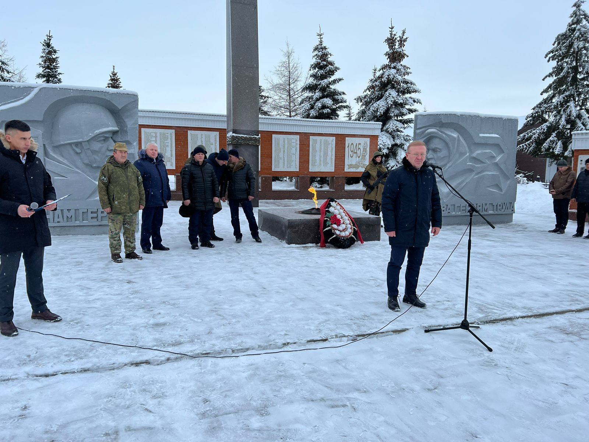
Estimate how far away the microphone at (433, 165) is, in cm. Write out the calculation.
Edge pixels: (423, 161), (441, 169)
True size across the view ≈ 18.6 cm
Apparent size = √((441 - 423)² + (169 - 161)²) = 20 px
Focal length ≈ 410 px
Distance from the camera = focal length · true size / apparent size = 410 · 18.6 / 20 = 381.3 cm
